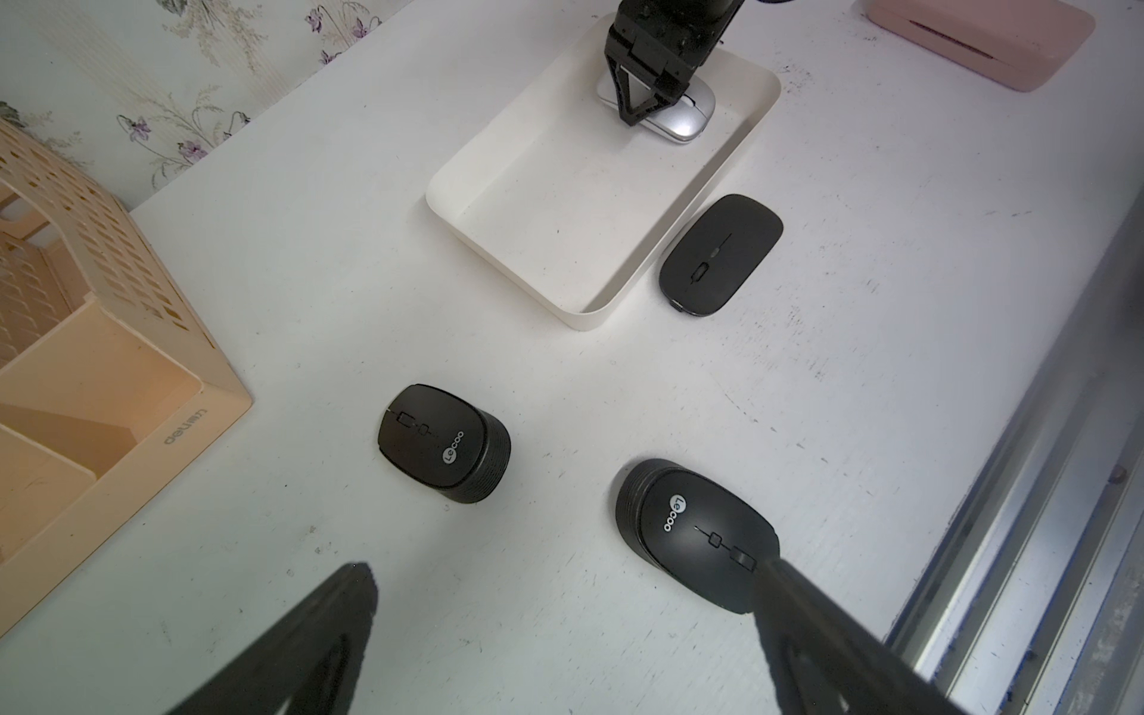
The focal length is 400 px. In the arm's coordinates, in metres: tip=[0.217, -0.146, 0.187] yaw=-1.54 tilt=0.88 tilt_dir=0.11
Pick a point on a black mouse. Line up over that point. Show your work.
Black mouse: at (685, 522)
Going straight down, the gripper lands at: (594, 552)
Error right in the picture ~ 0.054 m
Error up in the picture ~ 0.015 m
Picture right, in the arm's axes = (cos(yaw), sin(yaw)) = (cos(-1.54), sin(-1.54)) = (0.031, -1.000)
Picture up, in the arm's axes = (-sin(yaw), cos(yaw)) = (1.000, 0.031)
Move = error right * picture right + error up * picture up = 0.054 * (0.031, -1.000) + 0.015 * (1.000, 0.031) = (0.017, -0.054) m
Target = tip + move = (0.217, -0.146) + (0.017, -0.054) = (0.234, -0.200) m
Distance to move = sqrt(0.017**2 + (-0.054)**2) = 0.057 m
Already lined up (within 0.02 m)? 0.057 >= 0.02, so no
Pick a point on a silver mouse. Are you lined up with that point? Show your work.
Silver mouse: at (677, 123)
Going straight down, the gripper lands at: (594, 552)
Error right in the picture ~ 0.086 m
Error up in the picture ~ 0.328 m
Picture right, in the arm's axes = (cos(yaw), sin(yaw)) = (cos(-1.54), sin(-1.54)) = (0.031, -1.000)
Picture up, in the arm's axes = (-sin(yaw), cos(yaw)) = (1.000, 0.031)
Move = error right * picture right + error up * picture up = 0.086 * (0.031, -1.000) + 0.328 * (1.000, 0.031) = (0.331, -0.076) m
Target = tip + move = (0.217, -0.146) + (0.331, -0.076) = (0.548, -0.222) m
Distance to move = sqrt(0.331**2 + (-0.076)**2) = 0.340 m
Lined up (within 0.02 m)? 0.340 >= 0.02, so no
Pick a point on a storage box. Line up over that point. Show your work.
Storage box: at (121, 388)
Going straight down, the gripper lands at: (594, 552)
Error right in the picture ~ -0.342 m
Error up in the picture ~ 0.105 m
Picture right, in the arm's axes = (cos(yaw), sin(yaw)) = (cos(-1.54), sin(-1.54)) = (0.031, -1.000)
Picture up, in the arm's axes = (-sin(yaw), cos(yaw)) = (1.000, 0.031)
Move = error right * picture right + error up * picture up = -0.342 * (0.031, -1.000) + 0.105 * (1.000, 0.031) = (0.094, 0.345) m
Target = tip + move = (0.217, -0.146) + (0.094, 0.345) = (0.311, 0.199) m
Distance to move = sqrt(0.094**2 + 0.345**2) = 0.358 m
Already lined up (within 0.02 m)? 0.358 >= 0.02, so no
